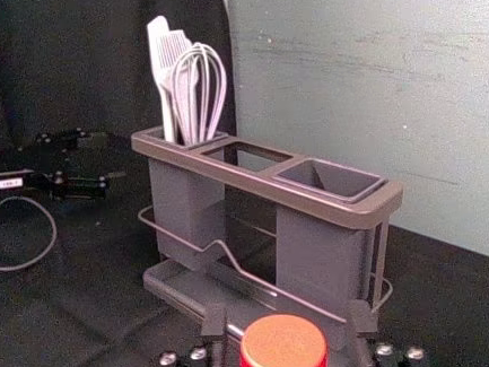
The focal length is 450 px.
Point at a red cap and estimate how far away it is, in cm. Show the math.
Position in the image: (284, 349)
Edges: (241, 364), (325, 364)
Apparent size = 325 - 241 = 84 px
Physical size ≈ 2.7 cm
Distance = focal length * physical size / apparent size = 450 * 2.7 / 84 = 14.5 cm
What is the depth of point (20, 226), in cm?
55.7
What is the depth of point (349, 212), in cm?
26.2
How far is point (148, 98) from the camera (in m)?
1.003
